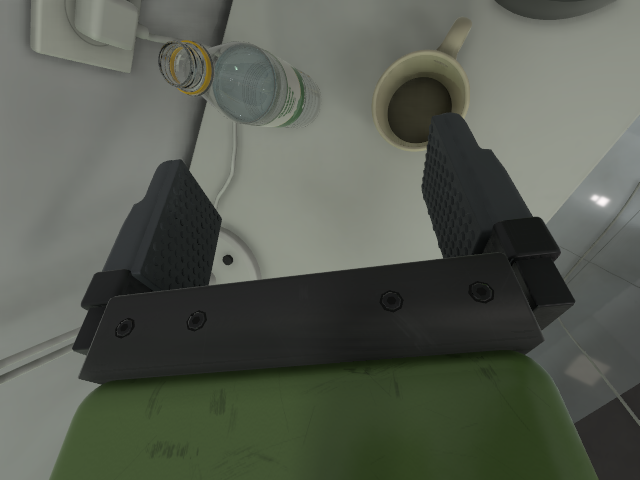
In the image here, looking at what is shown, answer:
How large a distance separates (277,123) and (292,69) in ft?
0.170

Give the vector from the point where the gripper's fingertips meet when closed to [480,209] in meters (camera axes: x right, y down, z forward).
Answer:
(0.047, 0.019, -0.048)

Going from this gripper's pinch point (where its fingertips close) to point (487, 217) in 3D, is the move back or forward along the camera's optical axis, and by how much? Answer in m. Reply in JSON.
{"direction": "back", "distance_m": 0.049}

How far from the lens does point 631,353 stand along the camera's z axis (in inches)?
42.70

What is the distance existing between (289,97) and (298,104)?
0.085 ft

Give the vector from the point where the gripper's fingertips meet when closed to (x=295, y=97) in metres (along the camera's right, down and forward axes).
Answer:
(-0.019, -0.109, 0.163)

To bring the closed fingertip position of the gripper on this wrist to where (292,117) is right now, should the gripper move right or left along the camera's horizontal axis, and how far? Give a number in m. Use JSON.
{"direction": "left", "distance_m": 0.024}

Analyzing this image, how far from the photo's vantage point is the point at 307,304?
0.216 feet

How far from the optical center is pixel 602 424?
2.617 feet

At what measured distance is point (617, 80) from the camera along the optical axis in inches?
11.30

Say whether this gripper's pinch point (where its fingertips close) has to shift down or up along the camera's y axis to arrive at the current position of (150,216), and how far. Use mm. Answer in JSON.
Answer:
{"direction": "down", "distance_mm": 20}

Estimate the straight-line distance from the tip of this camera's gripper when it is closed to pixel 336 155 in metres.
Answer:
0.272

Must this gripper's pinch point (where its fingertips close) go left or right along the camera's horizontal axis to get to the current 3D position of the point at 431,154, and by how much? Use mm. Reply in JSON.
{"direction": "right", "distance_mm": 46}

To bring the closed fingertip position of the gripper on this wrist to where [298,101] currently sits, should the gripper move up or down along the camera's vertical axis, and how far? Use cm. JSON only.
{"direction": "up", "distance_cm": 11.0}

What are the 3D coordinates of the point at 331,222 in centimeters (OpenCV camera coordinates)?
(1.6, -2.4, 41.7)

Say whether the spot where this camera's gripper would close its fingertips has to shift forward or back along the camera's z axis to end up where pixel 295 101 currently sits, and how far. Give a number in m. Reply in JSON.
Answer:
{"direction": "forward", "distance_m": 0.166}

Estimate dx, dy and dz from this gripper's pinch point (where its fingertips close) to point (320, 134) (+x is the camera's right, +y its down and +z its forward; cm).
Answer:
(0.5, -10.6, 25.6)

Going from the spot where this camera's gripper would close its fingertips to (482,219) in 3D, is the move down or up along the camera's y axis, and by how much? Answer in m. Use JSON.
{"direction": "down", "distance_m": 0.022}

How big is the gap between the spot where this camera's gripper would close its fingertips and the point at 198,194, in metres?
0.048
